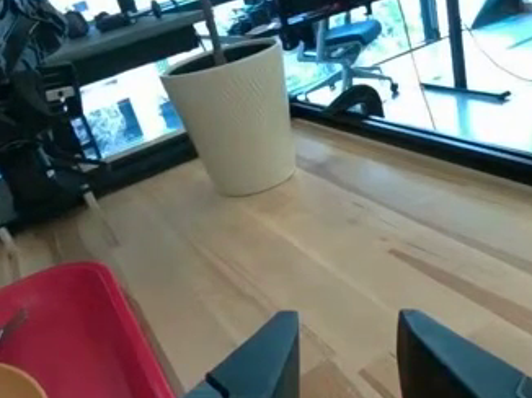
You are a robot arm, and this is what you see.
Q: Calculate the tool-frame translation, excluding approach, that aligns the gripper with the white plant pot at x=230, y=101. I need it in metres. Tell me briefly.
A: Correction is 0.080 m to the left and 0.001 m up.
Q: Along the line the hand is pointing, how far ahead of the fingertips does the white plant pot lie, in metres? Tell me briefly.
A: Close to 0.431 m.
